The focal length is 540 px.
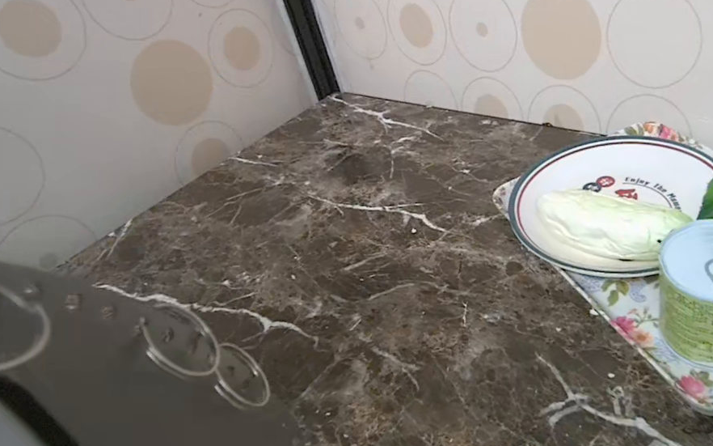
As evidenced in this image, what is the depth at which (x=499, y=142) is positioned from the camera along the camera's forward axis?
634 millimetres

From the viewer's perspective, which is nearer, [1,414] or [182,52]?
[1,414]

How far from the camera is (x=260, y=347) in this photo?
48.9 cm

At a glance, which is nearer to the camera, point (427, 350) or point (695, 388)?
point (695, 388)

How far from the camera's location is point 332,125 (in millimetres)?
802

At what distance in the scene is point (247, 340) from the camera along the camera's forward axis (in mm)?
500

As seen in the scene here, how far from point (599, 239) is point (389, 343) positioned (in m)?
0.185

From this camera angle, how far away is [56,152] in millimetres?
742

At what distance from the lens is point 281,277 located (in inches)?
21.98

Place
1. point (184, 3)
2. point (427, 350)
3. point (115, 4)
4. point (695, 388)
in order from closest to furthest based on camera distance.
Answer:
1. point (695, 388)
2. point (427, 350)
3. point (115, 4)
4. point (184, 3)

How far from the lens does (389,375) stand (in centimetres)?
41.8

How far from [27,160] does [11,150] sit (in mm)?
17

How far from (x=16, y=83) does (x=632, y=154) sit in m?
0.671

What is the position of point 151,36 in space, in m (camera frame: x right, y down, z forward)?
(-0.249, -0.227, 0.779)

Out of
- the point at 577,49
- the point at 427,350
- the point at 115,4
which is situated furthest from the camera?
the point at 115,4

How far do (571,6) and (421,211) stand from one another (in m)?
0.277

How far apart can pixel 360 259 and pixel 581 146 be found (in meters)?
0.248

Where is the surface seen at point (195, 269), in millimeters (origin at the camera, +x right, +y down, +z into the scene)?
(-154, 44, 615)

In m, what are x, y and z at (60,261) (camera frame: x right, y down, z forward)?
(-0.340, 0.042, 0.767)

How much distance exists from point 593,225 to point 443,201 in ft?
0.655

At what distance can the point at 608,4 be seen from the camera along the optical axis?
0.534 m

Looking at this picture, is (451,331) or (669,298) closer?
(669,298)

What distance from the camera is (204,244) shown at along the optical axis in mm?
648
